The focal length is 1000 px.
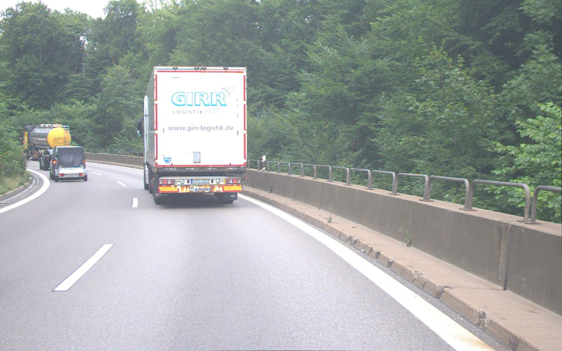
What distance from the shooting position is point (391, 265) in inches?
534

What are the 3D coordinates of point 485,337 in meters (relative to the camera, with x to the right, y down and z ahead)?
(1.73, 1.38, 8.40)

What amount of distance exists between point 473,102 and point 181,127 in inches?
516

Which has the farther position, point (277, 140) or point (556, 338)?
point (277, 140)

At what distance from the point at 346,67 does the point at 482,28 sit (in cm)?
1666

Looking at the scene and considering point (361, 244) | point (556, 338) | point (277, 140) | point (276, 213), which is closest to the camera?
point (556, 338)

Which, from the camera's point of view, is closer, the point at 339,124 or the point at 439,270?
the point at 439,270

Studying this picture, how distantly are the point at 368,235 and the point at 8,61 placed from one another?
36.1 meters

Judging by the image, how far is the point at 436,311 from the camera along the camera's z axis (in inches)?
385

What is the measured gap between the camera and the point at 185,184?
89.1ft

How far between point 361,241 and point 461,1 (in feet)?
77.9

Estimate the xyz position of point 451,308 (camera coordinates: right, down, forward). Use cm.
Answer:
(172, 135, 999)

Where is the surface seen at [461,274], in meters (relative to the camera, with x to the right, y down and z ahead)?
(2.14, 1.20, 11.78)

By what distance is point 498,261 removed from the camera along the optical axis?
36.5 ft

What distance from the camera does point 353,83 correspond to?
2349 inches

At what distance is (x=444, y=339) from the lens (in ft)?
27.1

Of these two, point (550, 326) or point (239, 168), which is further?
point (239, 168)

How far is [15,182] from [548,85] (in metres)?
20.9

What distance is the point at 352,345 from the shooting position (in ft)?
26.4

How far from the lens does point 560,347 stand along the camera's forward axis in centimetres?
738

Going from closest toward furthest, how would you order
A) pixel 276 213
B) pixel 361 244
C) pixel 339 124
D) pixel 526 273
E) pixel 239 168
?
pixel 526 273, pixel 361 244, pixel 276 213, pixel 239 168, pixel 339 124

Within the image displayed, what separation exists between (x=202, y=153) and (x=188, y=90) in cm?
172

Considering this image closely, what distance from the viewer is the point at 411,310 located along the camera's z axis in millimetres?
9752
